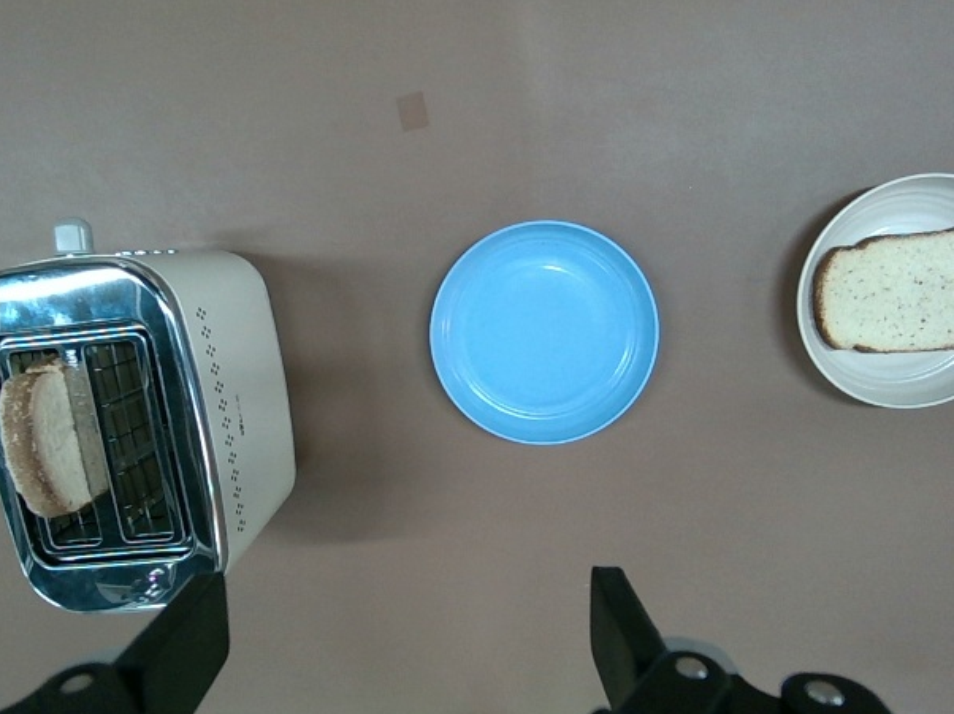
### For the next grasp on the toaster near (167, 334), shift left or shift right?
Left.

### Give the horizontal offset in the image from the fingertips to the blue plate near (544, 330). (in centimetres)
Right by 9.2cm.

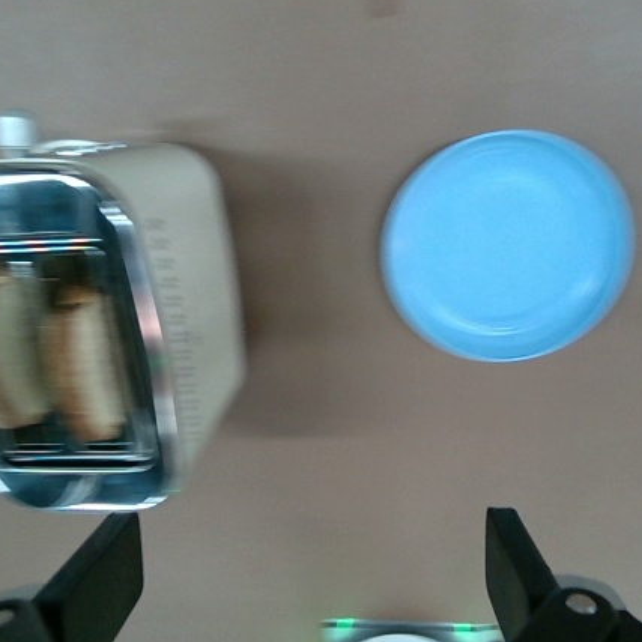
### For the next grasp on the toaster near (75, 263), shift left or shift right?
Left.

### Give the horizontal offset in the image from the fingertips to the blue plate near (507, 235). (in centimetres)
Right by 14.1cm.

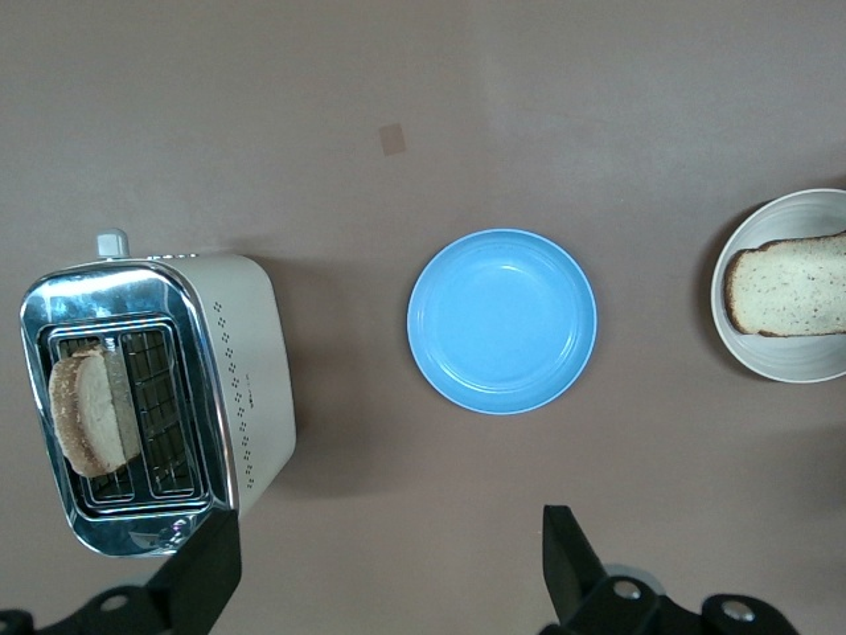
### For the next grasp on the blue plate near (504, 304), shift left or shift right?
Right.

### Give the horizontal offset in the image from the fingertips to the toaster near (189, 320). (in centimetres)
Left by 17.4cm.

